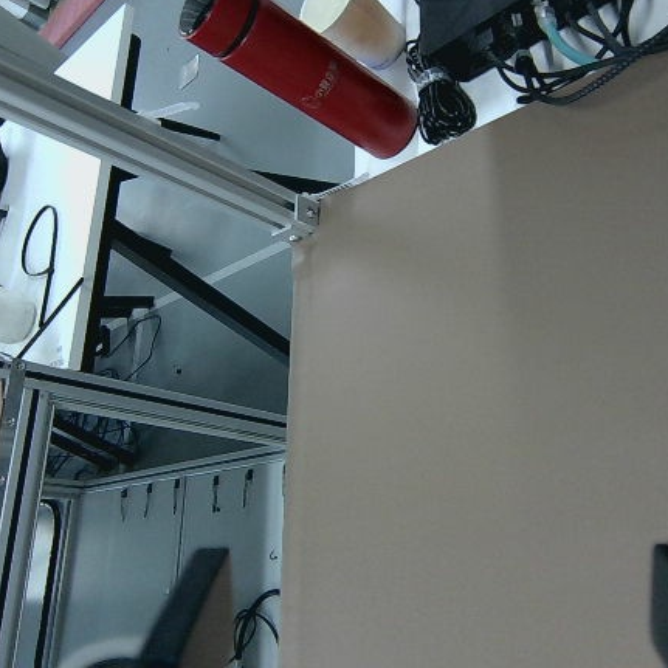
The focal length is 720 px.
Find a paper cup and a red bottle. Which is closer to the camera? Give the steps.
Paper cup: pixel (341, 10), depth: about 67.7 cm
Red bottle: pixel (231, 20), depth: about 56.5 cm
Compare the depths: 56.5 < 67.7
Closer to the camera: red bottle
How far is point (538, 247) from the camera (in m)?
0.496
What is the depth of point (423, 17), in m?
0.651
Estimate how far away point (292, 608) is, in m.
0.567
